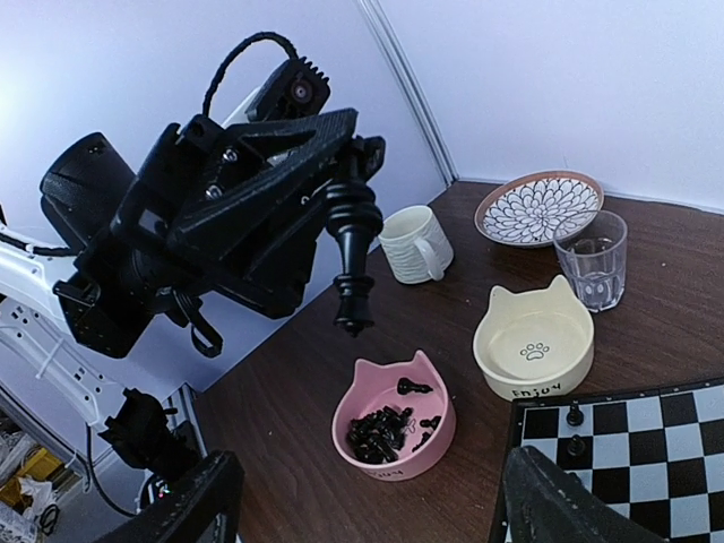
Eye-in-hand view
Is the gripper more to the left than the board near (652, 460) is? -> Yep.
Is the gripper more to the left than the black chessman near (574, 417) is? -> Yep.
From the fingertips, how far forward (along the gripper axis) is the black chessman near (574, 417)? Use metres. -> 0.144 m.
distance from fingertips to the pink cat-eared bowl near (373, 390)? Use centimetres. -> 34.3 cm.
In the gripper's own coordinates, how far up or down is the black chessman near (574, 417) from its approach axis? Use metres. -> Down: 0.144 m.
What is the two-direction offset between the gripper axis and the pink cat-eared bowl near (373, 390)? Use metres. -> Right: 0.004 m and down: 0.211 m.
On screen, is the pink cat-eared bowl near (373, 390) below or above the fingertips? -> Above.
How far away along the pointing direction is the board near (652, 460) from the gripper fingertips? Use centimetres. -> 7.7 cm.
